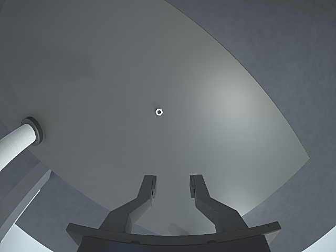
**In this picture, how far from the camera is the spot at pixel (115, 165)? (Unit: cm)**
About 40.4 cm

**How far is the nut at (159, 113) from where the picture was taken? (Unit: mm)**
About 340 mm

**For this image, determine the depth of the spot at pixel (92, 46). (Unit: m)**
About 0.292 m

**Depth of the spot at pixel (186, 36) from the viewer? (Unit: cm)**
About 28.0 cm

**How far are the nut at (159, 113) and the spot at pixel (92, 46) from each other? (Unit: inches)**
About 8.0 in

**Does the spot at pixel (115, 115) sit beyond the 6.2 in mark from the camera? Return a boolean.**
True

